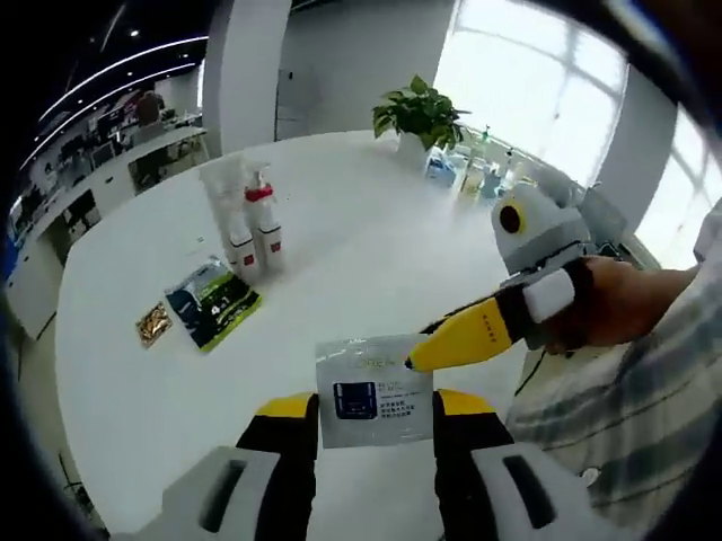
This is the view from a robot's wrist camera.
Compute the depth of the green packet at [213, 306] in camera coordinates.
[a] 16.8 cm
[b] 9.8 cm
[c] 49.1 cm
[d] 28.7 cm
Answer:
d
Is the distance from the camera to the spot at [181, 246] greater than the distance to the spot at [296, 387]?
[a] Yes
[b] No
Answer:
a
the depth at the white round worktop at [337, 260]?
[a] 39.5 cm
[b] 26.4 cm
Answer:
a
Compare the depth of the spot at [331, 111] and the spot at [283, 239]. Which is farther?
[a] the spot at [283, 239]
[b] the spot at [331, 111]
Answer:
b
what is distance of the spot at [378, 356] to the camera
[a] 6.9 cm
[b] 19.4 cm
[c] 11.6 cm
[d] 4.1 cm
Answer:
c
